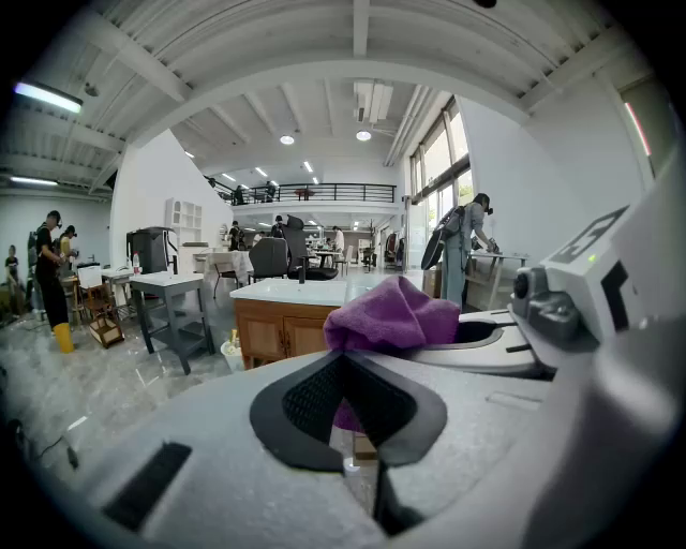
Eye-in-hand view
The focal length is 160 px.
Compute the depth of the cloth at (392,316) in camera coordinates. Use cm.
10.6 centimeters or so.

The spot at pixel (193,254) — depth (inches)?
Approximately 117.8 inches.

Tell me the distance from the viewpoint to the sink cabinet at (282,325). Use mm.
774 millimeters or so.

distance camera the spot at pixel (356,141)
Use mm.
About 5255 millimeters from the camera.

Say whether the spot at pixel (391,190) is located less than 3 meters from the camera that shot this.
no

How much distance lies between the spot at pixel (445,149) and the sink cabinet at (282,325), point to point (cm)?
About 497.2 centimeters.

